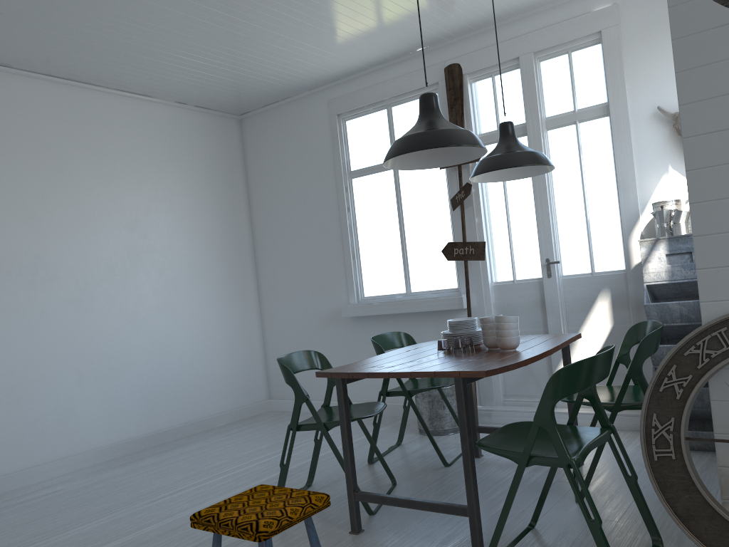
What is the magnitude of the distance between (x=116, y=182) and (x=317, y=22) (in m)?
2.65

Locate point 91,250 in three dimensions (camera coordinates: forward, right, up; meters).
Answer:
(6.13, -2.65, 0.34)

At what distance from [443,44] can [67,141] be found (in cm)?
373

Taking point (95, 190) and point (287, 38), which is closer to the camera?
point (287, 38)

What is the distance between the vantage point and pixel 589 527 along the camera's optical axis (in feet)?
8.59

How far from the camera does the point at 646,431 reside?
2.89 meters

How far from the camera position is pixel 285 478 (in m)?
3.98

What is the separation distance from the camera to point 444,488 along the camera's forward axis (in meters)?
4.19

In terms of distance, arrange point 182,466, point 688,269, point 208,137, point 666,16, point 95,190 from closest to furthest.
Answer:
1. point 688,269
2. point 666,16
3. point 182,466
4. point 95,190
5. point 208,137

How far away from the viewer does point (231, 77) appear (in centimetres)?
649

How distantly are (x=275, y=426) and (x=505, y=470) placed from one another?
3.05 m

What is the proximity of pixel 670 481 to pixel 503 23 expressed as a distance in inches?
173

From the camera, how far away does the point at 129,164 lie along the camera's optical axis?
6.54 m

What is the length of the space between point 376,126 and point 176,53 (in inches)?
84.1

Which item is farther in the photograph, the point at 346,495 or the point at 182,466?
the point at 182,466

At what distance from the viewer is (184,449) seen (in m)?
6.18

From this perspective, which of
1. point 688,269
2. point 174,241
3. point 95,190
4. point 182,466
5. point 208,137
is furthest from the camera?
point 208,137

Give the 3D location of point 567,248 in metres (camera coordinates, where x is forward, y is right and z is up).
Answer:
(5.60, 1.80, 0.32)

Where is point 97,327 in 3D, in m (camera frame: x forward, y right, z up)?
(6.11, -2.58, -0.41)

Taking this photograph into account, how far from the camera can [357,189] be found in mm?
6925

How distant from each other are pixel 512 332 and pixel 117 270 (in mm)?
4272

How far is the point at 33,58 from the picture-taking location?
5.50m
